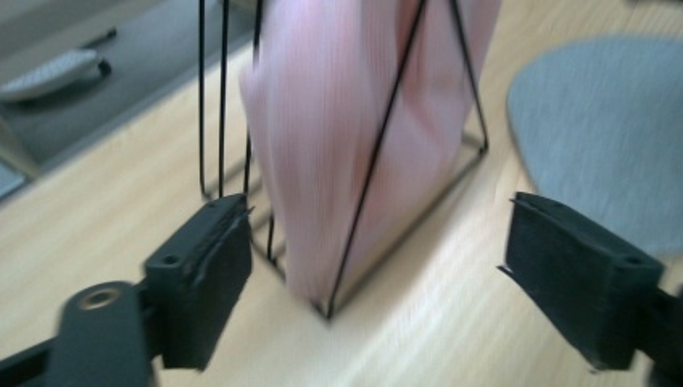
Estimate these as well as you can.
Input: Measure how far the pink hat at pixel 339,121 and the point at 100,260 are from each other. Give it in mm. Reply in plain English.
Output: Best guess: 255 mm.
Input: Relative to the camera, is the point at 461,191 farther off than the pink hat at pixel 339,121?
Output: Yes.
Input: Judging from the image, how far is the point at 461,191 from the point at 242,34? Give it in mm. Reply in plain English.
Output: I'd say 1588 mm.
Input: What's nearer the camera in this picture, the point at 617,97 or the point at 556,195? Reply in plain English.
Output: The point at 556,195 sits closer.
